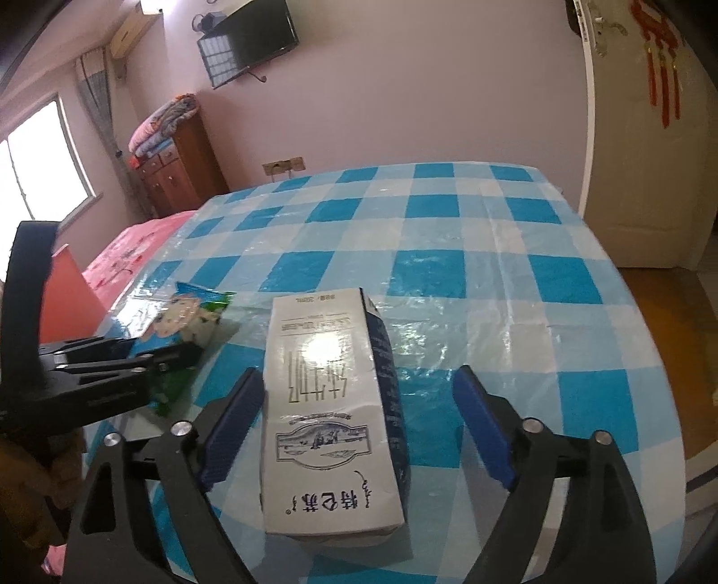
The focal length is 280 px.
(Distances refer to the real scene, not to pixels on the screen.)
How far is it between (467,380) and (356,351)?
50mm

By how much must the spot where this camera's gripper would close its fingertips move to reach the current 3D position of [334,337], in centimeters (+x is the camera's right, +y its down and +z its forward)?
(-1.4, -1.8, 0.0)

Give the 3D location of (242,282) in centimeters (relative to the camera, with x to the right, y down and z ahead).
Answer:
(-11.2, -1.4, 24.2)

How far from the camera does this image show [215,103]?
1360 millimetres

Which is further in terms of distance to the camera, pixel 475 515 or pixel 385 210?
pixel 385 210

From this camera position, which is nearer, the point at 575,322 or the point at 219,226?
the point at 575,322

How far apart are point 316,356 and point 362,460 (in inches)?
2.07

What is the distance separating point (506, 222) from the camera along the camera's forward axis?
0.237 metres

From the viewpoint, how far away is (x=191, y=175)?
62.61 inches

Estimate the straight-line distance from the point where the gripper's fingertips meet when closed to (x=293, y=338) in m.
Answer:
0.039

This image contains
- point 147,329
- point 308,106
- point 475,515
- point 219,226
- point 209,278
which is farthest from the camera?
point 308,106

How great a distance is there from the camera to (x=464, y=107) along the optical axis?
97.0cm

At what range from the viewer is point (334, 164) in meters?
1.468

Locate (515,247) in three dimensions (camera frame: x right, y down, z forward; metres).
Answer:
(0.131, -0.043, 0.208)

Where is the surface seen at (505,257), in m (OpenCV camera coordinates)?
(0.116, -0.033, 0.202)

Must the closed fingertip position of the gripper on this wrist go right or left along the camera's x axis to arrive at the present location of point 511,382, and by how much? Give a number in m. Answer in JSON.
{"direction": "right", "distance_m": 0.080}

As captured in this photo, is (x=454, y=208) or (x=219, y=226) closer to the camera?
(x=454, y=208)

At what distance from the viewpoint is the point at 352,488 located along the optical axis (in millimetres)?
79

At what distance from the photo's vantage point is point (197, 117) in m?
1.445

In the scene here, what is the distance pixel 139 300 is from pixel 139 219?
8.963ft

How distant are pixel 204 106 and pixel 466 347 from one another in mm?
2224

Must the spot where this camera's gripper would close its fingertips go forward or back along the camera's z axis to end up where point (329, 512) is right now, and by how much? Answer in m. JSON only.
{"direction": "back", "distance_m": 0.057}

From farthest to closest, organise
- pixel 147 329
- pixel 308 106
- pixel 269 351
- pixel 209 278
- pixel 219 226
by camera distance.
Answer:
pixel 308 106, pixel 219 226, pixel 209 278, pixel 147 329, pixel 269 351

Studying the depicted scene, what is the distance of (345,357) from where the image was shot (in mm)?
120

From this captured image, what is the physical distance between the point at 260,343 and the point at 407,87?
52.02 inches

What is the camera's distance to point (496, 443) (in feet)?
0.205
